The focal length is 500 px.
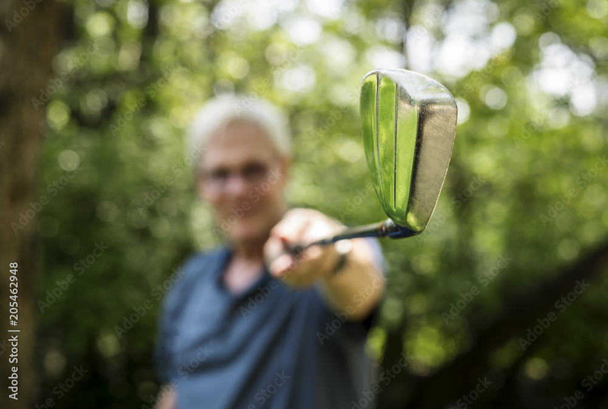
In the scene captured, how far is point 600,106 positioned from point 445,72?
2241 mm

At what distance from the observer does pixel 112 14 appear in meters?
6.86

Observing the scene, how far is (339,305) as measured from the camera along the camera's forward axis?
2035 mm

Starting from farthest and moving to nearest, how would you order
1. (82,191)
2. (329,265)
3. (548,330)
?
(548,330)
(82,191)
(329,265)

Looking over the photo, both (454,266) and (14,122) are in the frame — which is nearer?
(14,122)

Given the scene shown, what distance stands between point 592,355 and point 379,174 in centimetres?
875

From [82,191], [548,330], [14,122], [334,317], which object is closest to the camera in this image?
[334,317]

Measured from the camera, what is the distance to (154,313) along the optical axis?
21.7ft

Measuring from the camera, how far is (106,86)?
7543mm

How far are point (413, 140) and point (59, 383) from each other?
7.54 metres

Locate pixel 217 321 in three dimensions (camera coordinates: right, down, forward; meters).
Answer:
(-0.41, 0.56, 2.39)

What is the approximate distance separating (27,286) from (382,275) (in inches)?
107

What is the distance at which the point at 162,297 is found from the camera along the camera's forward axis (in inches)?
262

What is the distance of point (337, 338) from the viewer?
7.00 ft

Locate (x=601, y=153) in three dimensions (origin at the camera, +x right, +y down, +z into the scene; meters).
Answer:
(3.74, -0.65, 6.32)

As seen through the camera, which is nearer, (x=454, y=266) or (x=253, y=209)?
(x=253, y=209)

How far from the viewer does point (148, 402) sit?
294 inches

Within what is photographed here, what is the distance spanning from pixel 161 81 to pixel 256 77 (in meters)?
2.19

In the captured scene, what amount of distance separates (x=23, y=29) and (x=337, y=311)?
9.60 ft

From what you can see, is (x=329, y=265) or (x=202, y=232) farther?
(x=202, y=232)

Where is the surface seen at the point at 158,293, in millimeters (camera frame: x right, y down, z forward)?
(-1894, 1163, 6551)

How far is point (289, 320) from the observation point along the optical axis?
87.0 inches

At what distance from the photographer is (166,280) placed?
6.74m
